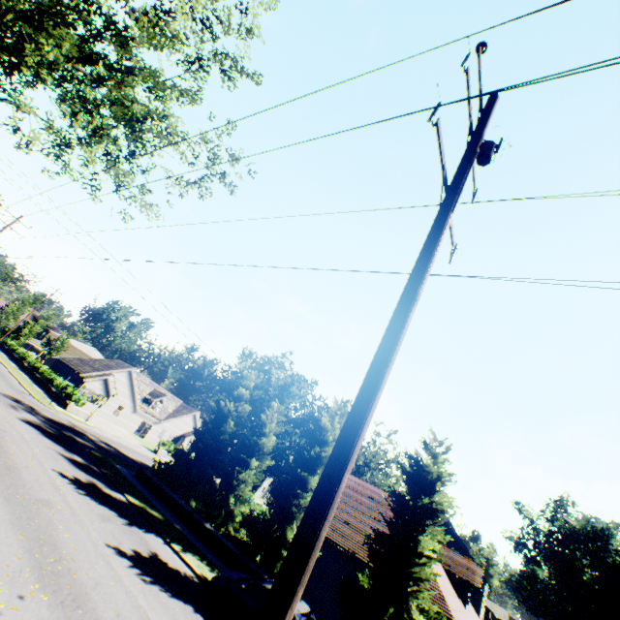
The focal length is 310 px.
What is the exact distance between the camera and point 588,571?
53125mm

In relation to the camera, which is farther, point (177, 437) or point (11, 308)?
point (11, 308)

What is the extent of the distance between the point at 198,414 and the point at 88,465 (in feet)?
129

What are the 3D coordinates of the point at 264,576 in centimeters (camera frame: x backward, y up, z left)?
(-1511, -1301, 220)

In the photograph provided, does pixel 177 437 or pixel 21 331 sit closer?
pixel 177 437

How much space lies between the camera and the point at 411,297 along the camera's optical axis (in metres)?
3.45

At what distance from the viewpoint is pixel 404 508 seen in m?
14.9

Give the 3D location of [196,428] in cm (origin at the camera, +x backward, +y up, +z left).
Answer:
(-2273, -870, 835)

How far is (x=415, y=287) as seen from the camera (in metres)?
3.52

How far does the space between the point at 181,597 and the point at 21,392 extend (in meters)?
27.6

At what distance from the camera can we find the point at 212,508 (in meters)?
19.9

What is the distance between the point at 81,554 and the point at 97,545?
3.81 ft

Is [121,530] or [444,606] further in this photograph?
[444,606]

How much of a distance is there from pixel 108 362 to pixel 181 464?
3293 cm

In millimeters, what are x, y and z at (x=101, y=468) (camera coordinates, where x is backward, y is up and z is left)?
(-19500, -9963, 13132)

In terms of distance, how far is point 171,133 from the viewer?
16516 millimetres

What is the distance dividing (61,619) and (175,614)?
3.91 m

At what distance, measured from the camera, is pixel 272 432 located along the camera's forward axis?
21.6 m

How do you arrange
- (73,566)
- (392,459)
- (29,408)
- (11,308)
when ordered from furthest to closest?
1. (11,308)
2. (392,459)
3. (29,408)
4. (73,566)

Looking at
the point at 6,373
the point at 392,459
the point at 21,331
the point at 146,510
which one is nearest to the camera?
the point at 146,510

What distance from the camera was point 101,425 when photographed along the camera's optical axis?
36.5 m

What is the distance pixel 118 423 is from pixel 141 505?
34681mm

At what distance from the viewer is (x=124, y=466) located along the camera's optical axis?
77.2 ft
